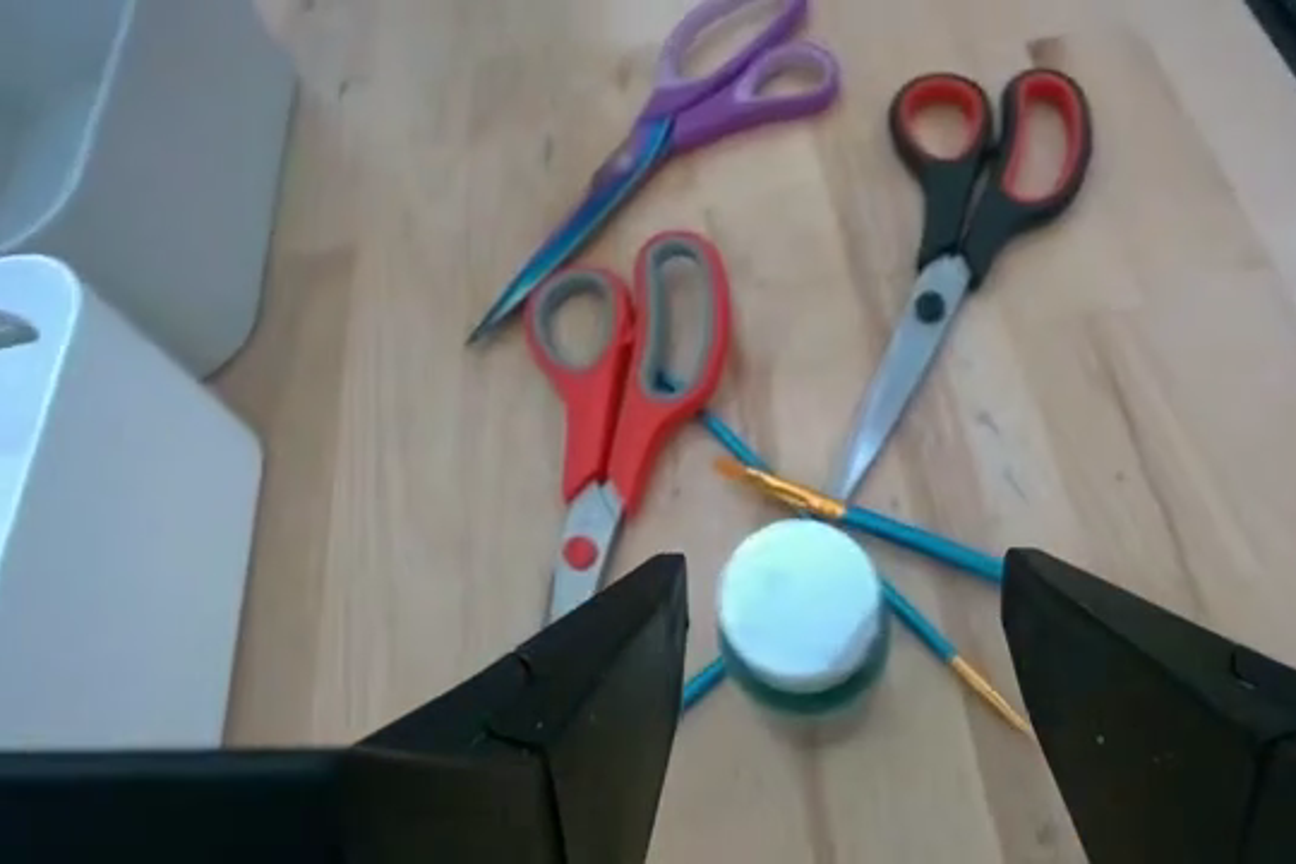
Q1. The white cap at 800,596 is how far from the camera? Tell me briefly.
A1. Roughly 12.8cm.

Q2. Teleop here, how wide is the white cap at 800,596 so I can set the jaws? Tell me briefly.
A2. Roughly 2.8cm.

